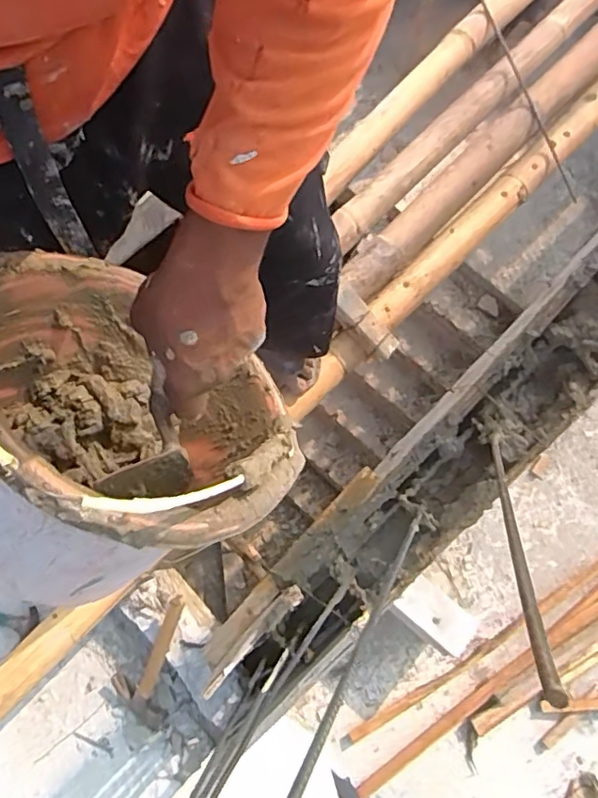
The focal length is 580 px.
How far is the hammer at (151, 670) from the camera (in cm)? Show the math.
Opposite edges: (176, 596), (153, 729)
Real span across the line of sight: about 25.5 cm
Span in pixels = sqrt((176 - 153)^2 + (729 - 596)^2) = 135 px
Distance from the camera = focal length * real span / span in pixels = 580 * 25.5 / 135 = 109.6 cm
